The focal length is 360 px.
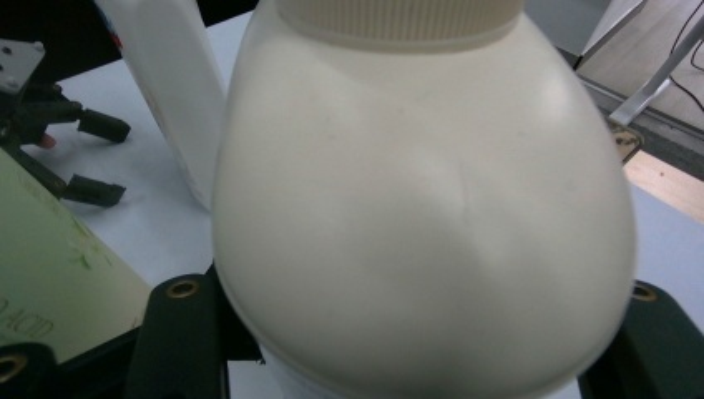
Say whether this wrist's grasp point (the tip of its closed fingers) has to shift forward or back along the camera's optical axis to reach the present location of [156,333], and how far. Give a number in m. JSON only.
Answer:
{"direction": "back", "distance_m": 0.044}

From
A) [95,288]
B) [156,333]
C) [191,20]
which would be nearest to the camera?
[156,333]

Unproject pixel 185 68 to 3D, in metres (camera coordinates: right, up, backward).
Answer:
(-0.095, 0.076, -0.206)

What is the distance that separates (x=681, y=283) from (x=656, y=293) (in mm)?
293

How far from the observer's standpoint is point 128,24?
0.594 feet

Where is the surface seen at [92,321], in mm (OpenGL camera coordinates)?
(-126, -59, -174)

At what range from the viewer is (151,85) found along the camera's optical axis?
211 mm

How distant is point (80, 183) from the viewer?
0.959 feet

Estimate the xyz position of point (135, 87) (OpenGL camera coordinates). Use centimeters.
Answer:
(-25.4, 13.4, -42.3)

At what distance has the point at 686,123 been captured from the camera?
133.3 cm

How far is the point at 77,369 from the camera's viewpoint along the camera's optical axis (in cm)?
7.3

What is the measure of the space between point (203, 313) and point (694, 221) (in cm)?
41.8

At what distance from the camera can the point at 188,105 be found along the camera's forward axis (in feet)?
0.732

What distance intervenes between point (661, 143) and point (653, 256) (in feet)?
4.334

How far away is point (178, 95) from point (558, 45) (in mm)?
1733

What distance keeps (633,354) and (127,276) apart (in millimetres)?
230

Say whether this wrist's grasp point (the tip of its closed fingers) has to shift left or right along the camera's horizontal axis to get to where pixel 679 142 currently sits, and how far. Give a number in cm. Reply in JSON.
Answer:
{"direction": "right", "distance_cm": 117.3}

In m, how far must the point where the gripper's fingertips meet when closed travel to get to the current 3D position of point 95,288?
0.150

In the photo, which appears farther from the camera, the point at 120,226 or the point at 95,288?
the point at 120,226

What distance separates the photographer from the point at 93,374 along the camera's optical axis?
7.4cm

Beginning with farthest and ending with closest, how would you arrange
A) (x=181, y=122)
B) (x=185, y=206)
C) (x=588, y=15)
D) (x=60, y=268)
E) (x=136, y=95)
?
(x=588, y=15), (x=136, y=95), (x=185, y=206), (x=181, y=122), (x=60, y=268)

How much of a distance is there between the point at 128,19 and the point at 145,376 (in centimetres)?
18.6

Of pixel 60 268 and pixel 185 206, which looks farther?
pixel 185 206

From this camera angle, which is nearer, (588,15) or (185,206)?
(185,206)

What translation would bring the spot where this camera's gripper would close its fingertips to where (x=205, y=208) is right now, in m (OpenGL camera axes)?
(-0.140, 0.001, -0.212)

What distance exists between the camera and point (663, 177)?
37.3 cm

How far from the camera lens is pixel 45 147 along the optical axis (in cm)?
34.6
